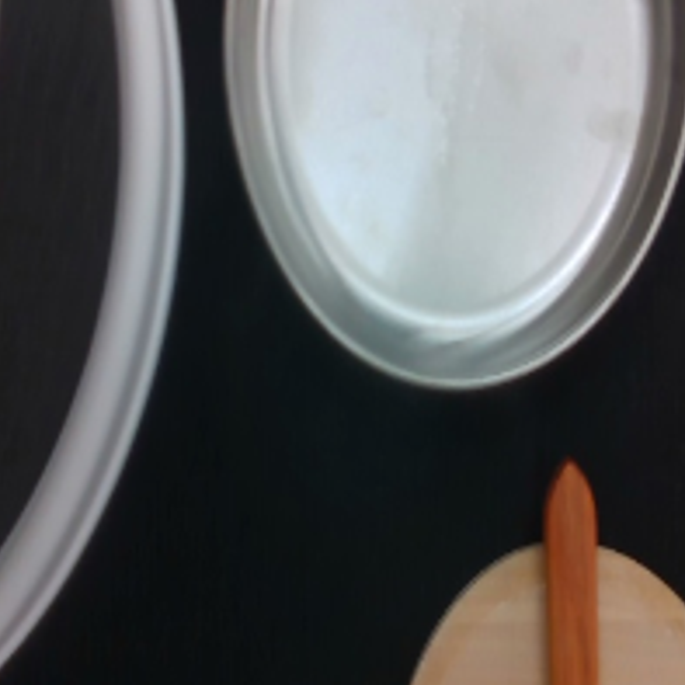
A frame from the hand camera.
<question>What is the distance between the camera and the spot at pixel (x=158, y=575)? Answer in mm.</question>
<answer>311 millimetres.</answer>
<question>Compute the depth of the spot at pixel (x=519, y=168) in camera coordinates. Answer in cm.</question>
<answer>31.2 centimetres.</answer>
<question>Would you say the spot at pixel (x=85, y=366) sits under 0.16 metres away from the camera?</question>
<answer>No.</answer>
